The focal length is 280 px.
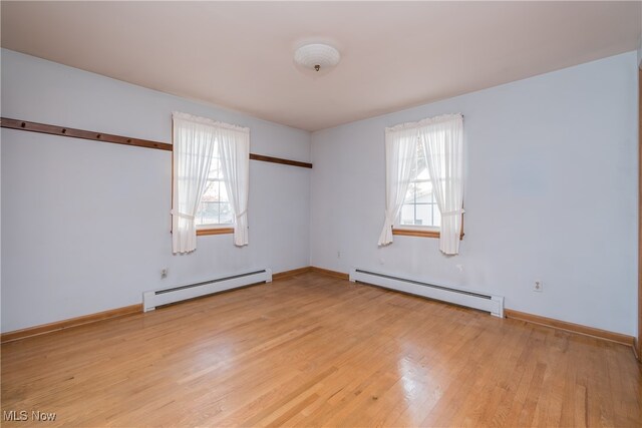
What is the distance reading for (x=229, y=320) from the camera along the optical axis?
3137 mm

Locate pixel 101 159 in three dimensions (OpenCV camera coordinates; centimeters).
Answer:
(-243, -60, 312)

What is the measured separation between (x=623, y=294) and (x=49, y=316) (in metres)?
5.57

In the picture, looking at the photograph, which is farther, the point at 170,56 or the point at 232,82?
the point at 232,82

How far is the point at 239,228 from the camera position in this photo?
4.30m

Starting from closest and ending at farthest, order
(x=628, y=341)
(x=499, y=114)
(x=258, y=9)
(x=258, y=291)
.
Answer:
(x=258, y=9) < (x=628, y=341) < (x=499, y=114) < (x=258, y=291)

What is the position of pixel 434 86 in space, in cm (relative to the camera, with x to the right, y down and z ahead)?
(136, -152, 336)

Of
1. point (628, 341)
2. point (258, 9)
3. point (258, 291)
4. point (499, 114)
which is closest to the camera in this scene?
point (258, 9)

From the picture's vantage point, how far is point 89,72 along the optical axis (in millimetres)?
3025

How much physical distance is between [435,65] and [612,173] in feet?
6.49

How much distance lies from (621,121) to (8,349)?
19.4ft

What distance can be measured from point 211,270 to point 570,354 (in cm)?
412

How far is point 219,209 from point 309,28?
2.82 meters

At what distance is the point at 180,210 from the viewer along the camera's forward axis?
145 inches

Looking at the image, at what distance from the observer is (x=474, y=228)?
352 cm

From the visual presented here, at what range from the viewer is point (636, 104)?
2.57m

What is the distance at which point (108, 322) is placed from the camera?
10.0 ft

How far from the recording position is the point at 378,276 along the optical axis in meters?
4.39

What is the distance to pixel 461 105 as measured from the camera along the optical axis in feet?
11.9

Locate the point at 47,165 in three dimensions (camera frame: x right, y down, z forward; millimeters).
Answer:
(-2727, -480, 2805)

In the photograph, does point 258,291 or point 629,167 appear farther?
point 258,291

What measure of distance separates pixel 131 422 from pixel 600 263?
4.05 meters
